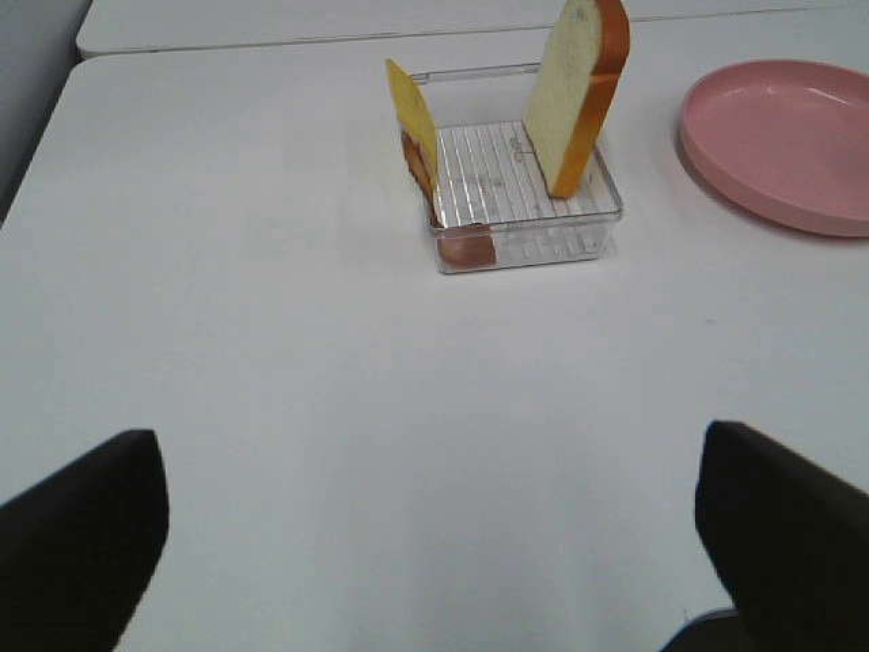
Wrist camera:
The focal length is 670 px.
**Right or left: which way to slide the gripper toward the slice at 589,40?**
right

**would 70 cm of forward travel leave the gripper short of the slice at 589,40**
no

